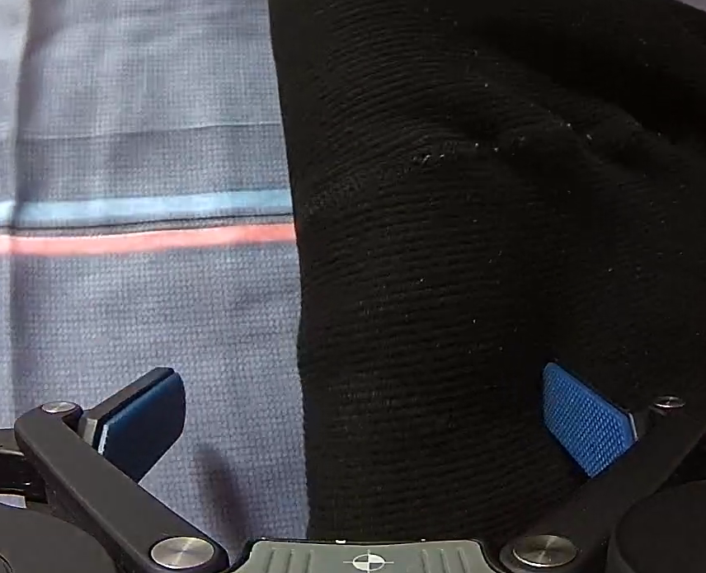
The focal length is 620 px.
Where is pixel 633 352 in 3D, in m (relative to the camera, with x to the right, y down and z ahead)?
(0.078, 0.020, 0.160)

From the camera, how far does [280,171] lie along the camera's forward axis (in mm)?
195

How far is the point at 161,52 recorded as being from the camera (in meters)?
0.19

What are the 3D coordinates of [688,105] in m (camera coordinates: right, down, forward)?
(0.120, -0.062, 0.190)

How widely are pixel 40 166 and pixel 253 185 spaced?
6.9 cm

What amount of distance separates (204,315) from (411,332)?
70 mm

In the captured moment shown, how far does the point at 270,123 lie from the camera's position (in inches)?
7.78

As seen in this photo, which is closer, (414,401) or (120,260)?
(414,401)

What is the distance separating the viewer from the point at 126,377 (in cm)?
16.7

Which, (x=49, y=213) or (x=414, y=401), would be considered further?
(x=49, y=213)

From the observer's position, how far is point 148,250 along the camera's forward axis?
17.8 centimetres

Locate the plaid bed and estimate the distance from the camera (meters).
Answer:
(11, 127), 0.172 meters

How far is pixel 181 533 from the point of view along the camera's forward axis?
0.07 meters

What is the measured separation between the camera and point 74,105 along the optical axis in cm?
18.0

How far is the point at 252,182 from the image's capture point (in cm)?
19.2

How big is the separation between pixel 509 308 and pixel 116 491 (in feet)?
0.33

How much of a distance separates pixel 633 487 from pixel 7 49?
0.21 meters
